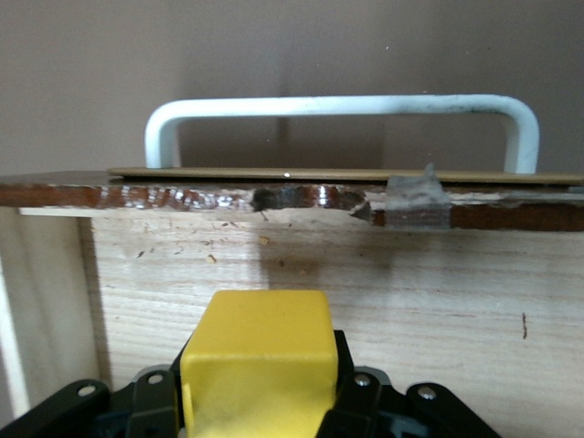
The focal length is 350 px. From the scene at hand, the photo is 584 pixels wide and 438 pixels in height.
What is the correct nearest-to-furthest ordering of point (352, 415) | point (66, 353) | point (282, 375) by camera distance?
point (352, 415)
point (282, 375)
point (66, 353)

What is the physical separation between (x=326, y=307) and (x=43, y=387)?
0.169 m

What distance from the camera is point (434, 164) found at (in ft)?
0.933

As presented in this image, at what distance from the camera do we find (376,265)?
191 millimetres

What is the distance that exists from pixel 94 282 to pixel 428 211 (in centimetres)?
20.4

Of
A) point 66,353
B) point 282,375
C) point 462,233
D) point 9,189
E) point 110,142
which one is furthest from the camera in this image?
point 110,142

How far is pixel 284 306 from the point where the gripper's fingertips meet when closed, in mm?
30

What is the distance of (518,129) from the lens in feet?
0.445

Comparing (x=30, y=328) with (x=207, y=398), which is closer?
(x=207, y=398)

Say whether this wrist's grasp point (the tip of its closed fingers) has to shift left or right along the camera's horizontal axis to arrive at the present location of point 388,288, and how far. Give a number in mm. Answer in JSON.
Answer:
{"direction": "right", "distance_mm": 62}

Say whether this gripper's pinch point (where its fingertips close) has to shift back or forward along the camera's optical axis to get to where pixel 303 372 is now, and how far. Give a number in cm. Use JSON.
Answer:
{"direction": "back", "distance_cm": 5.0}

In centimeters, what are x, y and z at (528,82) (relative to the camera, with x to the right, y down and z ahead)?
(17.2, -10.1, 25.6)

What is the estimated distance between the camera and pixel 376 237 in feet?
0.613

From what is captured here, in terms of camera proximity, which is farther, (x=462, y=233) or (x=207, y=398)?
(x=462, y=233)

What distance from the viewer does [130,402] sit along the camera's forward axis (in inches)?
4.15

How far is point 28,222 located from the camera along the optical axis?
178 mm

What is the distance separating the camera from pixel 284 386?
0.377 ft

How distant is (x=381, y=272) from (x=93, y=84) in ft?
0.985

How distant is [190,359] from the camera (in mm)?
111

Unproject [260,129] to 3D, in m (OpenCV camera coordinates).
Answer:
(-0.029, -0.078, 0.301)

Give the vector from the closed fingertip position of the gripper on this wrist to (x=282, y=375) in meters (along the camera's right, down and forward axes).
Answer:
(0.007, -0.009, -0.050)

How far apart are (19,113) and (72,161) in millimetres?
66

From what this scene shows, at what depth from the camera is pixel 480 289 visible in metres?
0.185

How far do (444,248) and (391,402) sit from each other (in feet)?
0.322

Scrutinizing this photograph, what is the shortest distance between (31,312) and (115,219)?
6.4 cm

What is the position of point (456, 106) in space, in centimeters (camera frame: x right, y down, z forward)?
(6.3, -4.4, 13.6)

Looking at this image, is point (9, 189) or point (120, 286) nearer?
point (9, 189)
